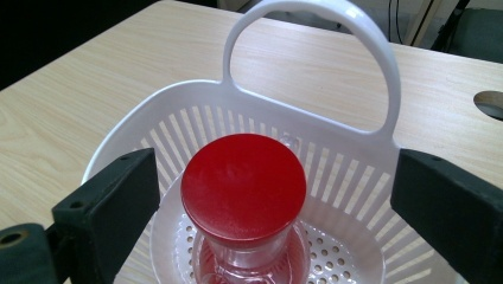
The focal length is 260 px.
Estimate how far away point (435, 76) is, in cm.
30.4
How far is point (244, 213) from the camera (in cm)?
8.0
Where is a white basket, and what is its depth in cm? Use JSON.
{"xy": [369, 250], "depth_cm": 16.5}
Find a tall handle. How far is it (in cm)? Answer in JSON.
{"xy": [369, 37], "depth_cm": 9.1}
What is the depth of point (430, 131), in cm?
24.9
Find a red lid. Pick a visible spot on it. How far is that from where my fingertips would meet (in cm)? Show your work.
Where the fingertips would meet: pixel (271, 161), depth ≈ 11.2 cm
Red lid: pixel (243, 180), depth ≈ 8.7 cm
Ahead = object depth − fingertip depth = 8.7 − 11.2 = -2.5 cm
Right of the fingertips ≈ -1.1 cm
Down from the fingertips ≈ 0.5 cm
Straight-line distance = √(ahead² + right² + down²) = √((-2.5)² + (-1.1)² + 0.5²) = 2.8 cm
